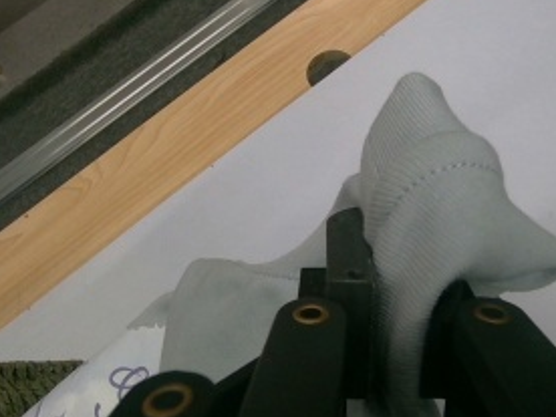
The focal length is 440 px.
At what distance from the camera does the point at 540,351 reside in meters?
0.06

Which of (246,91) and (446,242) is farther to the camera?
(246,91)

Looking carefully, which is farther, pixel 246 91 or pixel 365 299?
pixel 246 91

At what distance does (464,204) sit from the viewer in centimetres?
7.8

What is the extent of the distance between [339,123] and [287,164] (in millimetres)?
60

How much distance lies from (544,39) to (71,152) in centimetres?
118.6

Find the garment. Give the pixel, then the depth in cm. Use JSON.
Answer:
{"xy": [446, 194], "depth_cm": 8.0}

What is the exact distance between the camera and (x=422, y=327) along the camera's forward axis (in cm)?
7.8

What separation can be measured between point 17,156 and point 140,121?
1.152ft

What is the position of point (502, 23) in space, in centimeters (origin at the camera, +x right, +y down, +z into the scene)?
(21.1, -17.5, 39.1)

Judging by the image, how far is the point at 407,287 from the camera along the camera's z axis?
8.1 cm

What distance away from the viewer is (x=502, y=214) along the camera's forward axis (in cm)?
8.0

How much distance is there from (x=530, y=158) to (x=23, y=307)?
1.528 feet

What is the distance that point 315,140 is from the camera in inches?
15.41

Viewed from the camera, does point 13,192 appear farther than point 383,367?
Yes

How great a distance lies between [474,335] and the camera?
0.208ft

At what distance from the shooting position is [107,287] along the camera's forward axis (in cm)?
38.6

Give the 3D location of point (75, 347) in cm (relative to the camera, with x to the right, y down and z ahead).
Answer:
(-16.5, 11.5, 37.4)
